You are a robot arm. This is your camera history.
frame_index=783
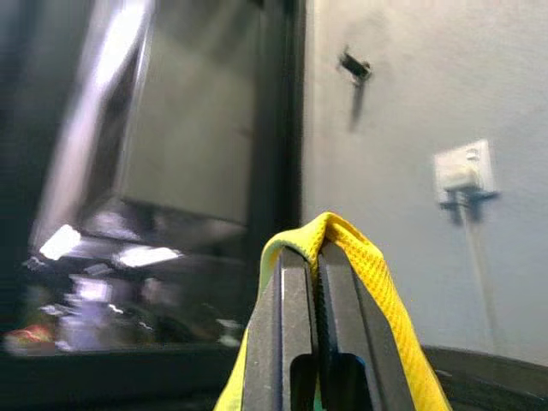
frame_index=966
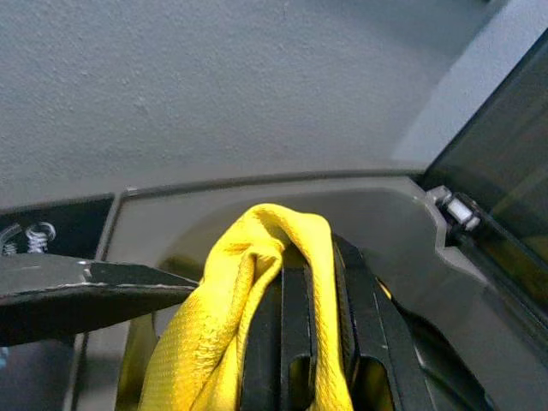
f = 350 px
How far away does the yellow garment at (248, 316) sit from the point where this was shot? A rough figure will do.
3 inches.

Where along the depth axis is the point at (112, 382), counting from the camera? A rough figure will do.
5 inches.

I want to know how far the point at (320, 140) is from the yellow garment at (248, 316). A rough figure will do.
15 inches.

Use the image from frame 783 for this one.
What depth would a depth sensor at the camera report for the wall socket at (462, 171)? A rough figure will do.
21 inches.

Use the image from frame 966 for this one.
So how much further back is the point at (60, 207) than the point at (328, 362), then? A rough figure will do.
4 inches.

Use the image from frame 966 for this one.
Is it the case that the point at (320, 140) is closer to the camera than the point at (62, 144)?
No.

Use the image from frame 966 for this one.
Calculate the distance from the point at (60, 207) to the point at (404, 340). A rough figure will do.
6 inches.

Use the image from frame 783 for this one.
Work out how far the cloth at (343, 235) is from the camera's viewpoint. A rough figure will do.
4 inches.

